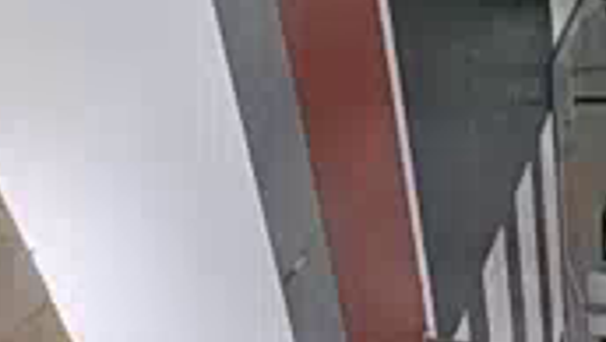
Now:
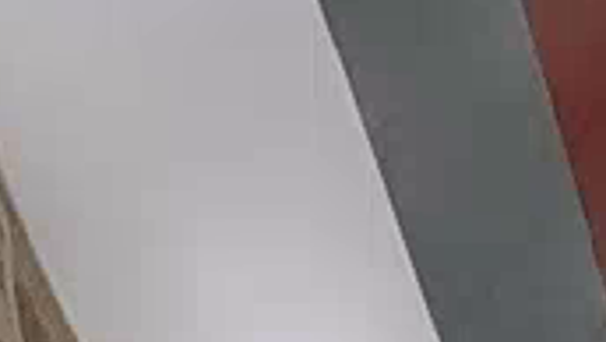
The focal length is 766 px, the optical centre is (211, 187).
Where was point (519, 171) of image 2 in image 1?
[258, 96]
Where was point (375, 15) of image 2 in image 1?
out of view
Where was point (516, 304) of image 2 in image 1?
hidden
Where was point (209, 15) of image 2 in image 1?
out of view
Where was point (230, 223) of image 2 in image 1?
out of view
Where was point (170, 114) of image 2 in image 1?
out of view
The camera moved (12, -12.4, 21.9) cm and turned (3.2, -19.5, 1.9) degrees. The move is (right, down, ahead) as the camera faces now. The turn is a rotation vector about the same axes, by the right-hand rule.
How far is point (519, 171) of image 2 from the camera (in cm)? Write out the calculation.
Same point in image 1: (258, 96)
Lens distortion: small
Without the rotation = (258, 96) rotated by (-3.2, 19.5, -1.9) degrees = (533, 128)
Disparity in y = 128 - 171 = -43 px
Pixels from centre = 128 - 187 = -59 px
Depth = (focal length * move down - pixels from centre * move ahead) / disparity = (766 * (-12.4) - (-59) * 21.9) / (-43) = (-9498.4 - (-1292.1)) / (-43) = -8206.3 / (-43) = 190.8 cm
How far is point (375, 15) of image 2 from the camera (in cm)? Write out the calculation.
Same point in image 1: out of view, so can't triangulate
Estimated depth ~ 158.8 cm
